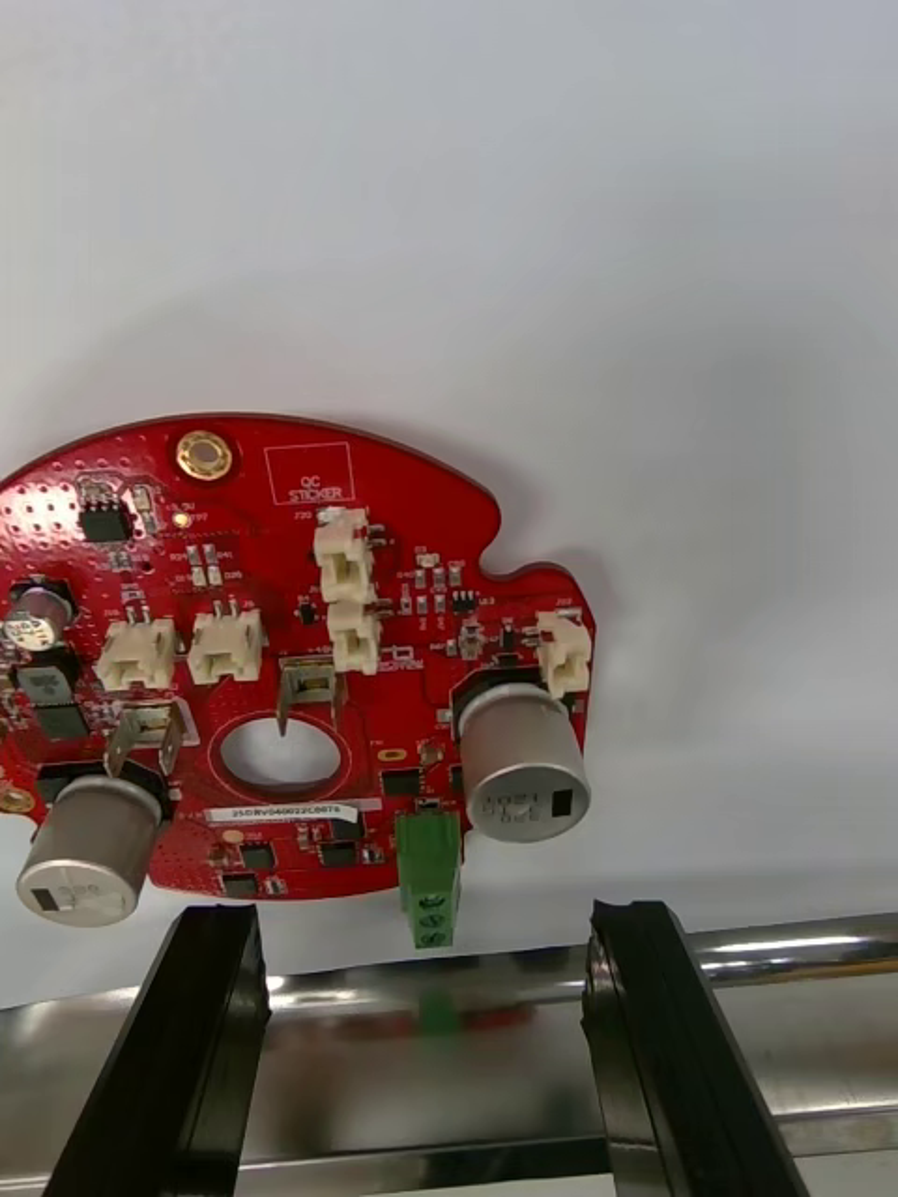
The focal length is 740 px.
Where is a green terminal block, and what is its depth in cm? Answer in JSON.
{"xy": [429, 853], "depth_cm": 11.2}
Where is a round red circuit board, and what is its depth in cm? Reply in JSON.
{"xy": [434, 608], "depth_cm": 9.5}
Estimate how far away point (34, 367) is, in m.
0.09
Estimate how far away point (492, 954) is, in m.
0.14
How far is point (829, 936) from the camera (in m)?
0.14
